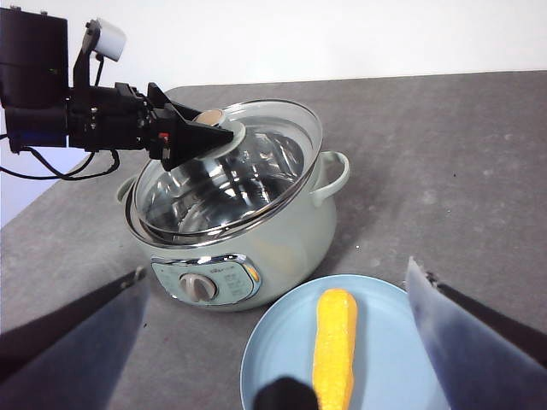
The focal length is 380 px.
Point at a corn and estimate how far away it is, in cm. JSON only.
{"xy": [335, 346], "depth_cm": 36.2}
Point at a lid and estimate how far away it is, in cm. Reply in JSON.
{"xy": [257, 163], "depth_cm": 55.7}
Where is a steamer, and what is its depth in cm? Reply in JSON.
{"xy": [282, 240], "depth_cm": 39.8}
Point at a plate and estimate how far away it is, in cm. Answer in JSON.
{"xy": [273, 350], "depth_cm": 41.0}
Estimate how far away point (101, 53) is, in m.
0.352
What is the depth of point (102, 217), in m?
0.701
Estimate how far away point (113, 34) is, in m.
0.350
